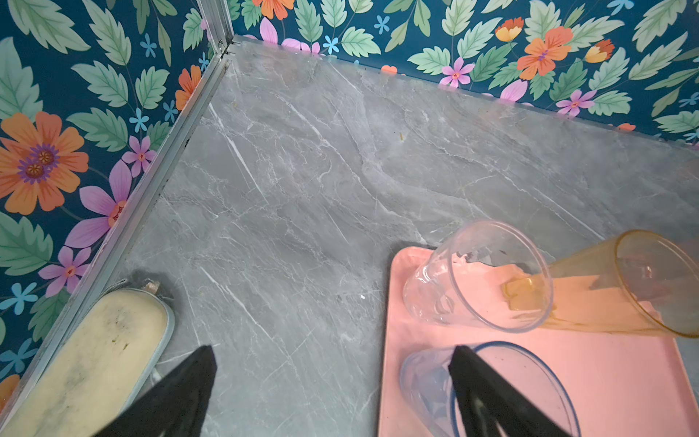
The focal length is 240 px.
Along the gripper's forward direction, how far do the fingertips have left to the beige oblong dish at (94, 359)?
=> It's 80 mm.
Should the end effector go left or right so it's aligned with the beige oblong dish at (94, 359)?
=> Left.
